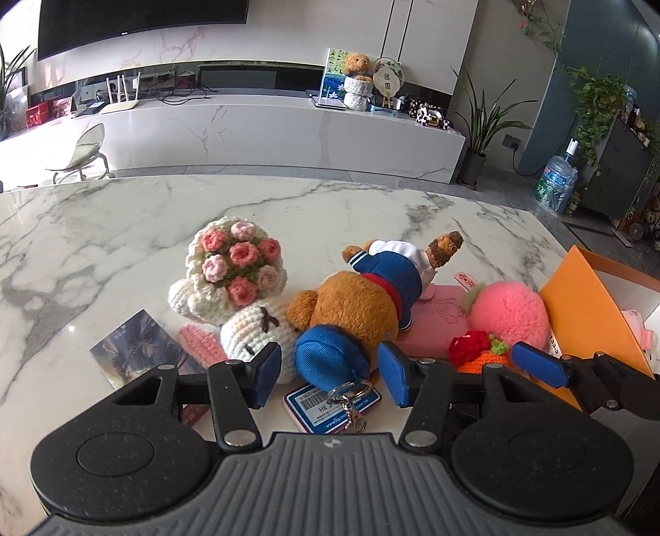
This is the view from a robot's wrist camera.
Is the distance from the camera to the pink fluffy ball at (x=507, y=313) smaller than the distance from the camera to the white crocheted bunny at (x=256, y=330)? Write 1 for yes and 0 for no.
0
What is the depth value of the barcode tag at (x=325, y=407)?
7.3 inches
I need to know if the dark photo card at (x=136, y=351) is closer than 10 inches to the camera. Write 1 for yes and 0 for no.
1
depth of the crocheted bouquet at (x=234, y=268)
7.1 inches
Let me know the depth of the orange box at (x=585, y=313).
7.2 inches
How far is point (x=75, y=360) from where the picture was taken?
6.8 inches
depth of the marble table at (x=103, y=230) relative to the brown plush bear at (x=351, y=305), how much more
4.2 inches
